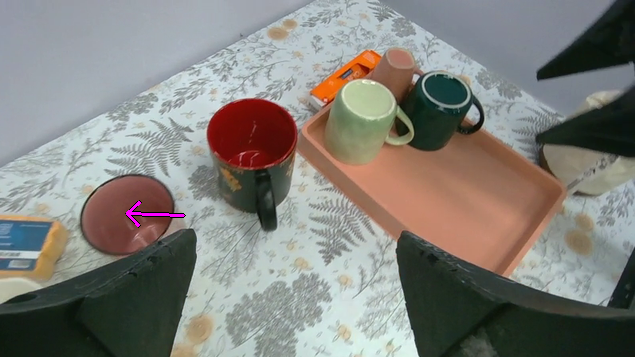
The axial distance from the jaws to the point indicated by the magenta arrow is 0.14 m.
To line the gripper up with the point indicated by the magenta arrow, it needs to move 0.18 m to the left.
